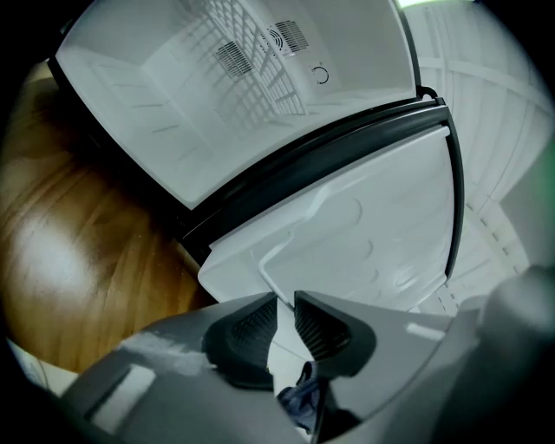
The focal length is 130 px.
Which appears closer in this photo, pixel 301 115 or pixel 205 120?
pixel 301 115

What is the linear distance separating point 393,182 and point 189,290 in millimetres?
313

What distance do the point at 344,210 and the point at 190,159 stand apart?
0.903 feet

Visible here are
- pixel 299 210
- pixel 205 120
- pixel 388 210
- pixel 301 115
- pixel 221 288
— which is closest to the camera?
pixel 299 210

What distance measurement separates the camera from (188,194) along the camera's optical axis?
174 millimetres

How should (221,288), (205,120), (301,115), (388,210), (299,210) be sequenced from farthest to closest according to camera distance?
(205,120), (301,115), (388,210), (221,288), (299,210)

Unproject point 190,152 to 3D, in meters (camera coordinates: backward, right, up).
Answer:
(-0.210, -0.183, 0.148)

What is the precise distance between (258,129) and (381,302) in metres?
0.451

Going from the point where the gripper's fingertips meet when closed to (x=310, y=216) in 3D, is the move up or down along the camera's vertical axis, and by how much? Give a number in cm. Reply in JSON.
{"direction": "up", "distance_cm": 6.0}

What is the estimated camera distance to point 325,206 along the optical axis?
140mm

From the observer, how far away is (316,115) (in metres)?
0.145

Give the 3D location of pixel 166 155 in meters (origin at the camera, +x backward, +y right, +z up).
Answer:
(-0.152, -0.181, 0.111)

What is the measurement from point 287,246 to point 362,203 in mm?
103

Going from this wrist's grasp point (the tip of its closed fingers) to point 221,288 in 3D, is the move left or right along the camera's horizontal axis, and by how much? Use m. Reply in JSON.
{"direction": "left", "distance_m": 0.069}

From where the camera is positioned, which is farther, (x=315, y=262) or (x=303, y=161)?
(x=315, y=262)

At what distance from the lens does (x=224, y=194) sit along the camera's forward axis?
15.7 centimetres

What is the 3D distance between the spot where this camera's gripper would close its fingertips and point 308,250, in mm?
61

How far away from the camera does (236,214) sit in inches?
5.66

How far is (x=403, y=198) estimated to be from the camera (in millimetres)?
133

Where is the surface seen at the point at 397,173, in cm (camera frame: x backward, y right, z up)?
(-12.1, 13.8, 6.3)

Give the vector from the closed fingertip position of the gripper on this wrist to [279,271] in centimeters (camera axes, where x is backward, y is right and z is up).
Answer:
(-6.3, -1.1, -0.9)

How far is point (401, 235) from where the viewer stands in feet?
0.500

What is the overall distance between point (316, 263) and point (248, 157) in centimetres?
16.4

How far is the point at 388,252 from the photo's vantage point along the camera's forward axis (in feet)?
0.534

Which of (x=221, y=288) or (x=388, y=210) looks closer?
(x=221, y=288)

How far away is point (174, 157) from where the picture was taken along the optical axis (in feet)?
0.548

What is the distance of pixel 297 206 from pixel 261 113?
1.004ft
